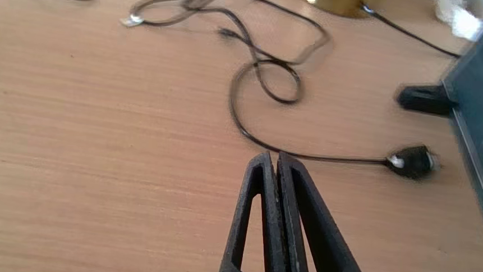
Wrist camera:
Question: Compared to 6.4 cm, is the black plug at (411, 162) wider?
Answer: No.

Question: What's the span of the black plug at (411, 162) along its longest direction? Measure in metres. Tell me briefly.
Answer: Lengthwise, the black plug at (411, 162) comes in at around 0.043 m.

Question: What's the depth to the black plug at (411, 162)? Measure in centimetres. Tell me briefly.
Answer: The black plug at (411, 162) has a depth from the camera of 33.3 cm.

